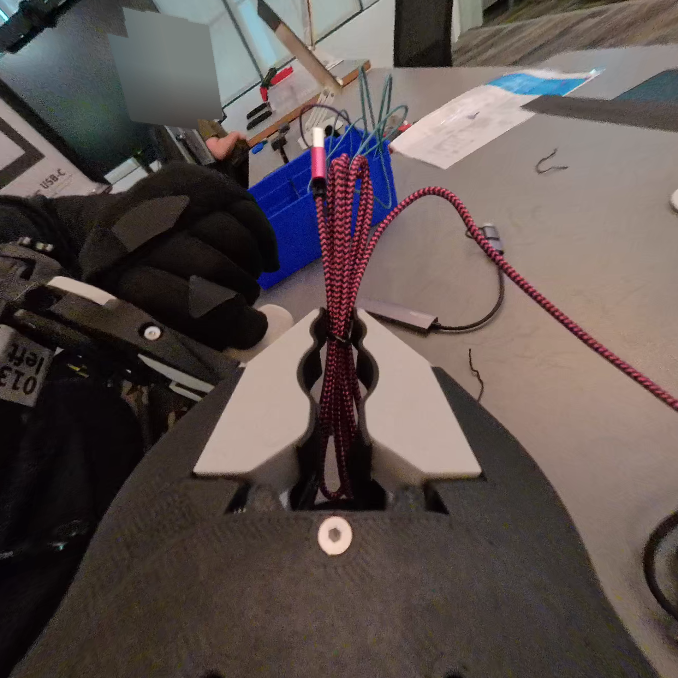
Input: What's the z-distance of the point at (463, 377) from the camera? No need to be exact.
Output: Approx. 0.25 m.
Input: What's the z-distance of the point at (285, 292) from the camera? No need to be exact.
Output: Approx. 0.47 m.
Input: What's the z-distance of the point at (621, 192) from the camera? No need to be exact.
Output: Approx. 0.30 m.
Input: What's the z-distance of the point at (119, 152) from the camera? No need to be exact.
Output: Approx. 2.92 m.
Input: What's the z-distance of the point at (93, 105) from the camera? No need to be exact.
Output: Approx. 2.65 m.
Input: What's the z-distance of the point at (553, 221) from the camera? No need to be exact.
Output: Approx. 0.32 m.
